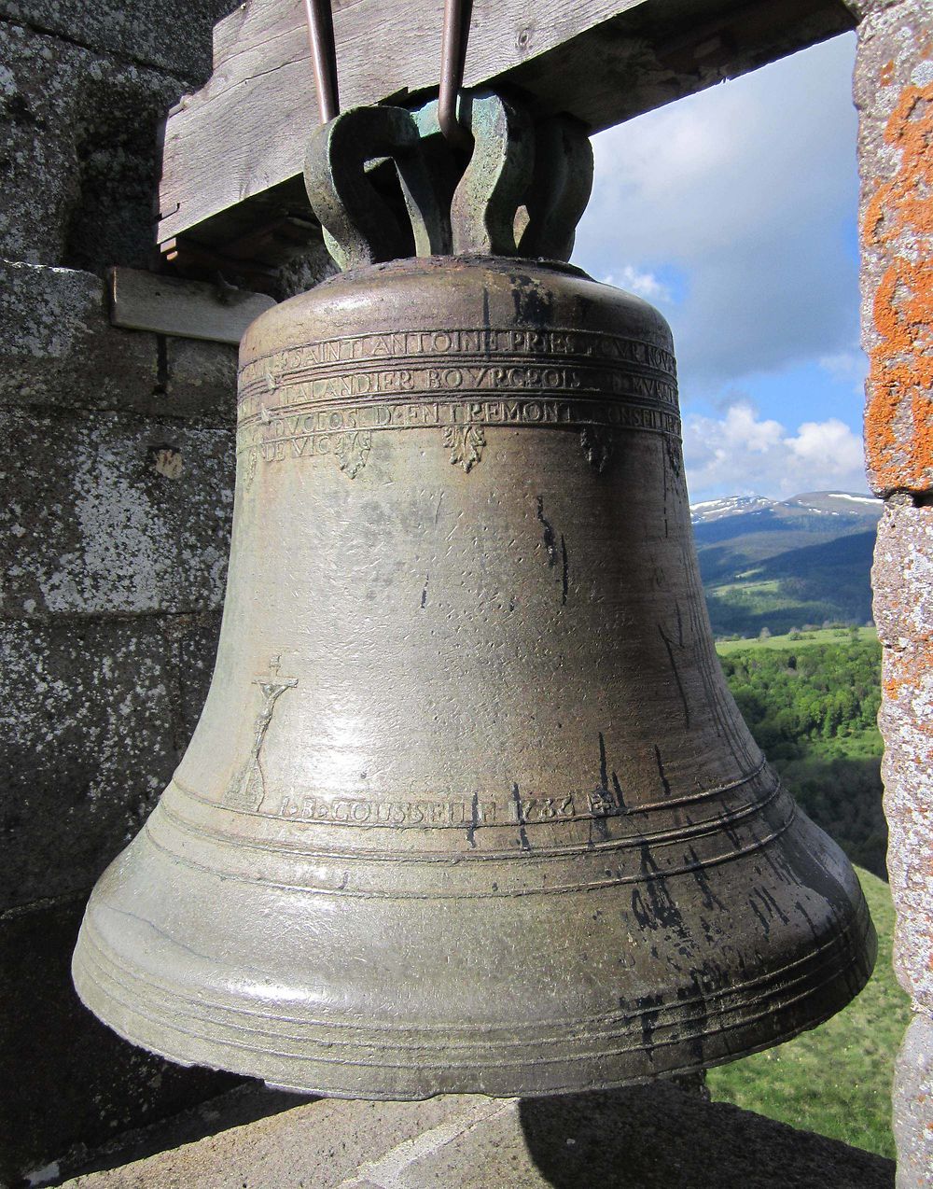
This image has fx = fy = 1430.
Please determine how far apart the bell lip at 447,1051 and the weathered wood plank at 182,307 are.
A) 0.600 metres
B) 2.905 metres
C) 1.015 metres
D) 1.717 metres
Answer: C) 1.015 metres
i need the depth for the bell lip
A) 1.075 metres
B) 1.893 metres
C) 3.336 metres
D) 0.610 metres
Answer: A) 1.075 metres
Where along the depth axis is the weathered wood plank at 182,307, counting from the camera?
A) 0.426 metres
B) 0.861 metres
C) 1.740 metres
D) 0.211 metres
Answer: C) 1.740 metres
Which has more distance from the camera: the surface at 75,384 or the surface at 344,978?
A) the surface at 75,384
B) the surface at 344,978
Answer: A) the surface at 75,384
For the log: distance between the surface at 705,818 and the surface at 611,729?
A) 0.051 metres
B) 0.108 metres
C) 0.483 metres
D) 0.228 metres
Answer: B) 0.108 metres
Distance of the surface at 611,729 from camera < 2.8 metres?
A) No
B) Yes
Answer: B) Yes
